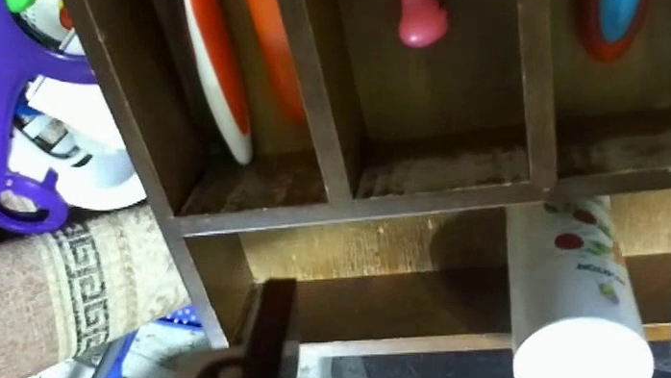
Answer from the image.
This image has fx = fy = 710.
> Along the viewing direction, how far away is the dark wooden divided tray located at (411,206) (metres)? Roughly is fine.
About 0.25 m.
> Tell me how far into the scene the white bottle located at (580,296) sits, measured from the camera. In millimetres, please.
About 209 mm.
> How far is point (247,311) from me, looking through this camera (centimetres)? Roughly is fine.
I'd estimate 32 cm.
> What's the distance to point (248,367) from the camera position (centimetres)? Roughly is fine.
Its depth is about 12 cm.
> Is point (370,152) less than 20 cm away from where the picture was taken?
No.
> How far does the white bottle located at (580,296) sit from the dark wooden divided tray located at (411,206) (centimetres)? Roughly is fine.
Roughly 7 cm in a straight line.
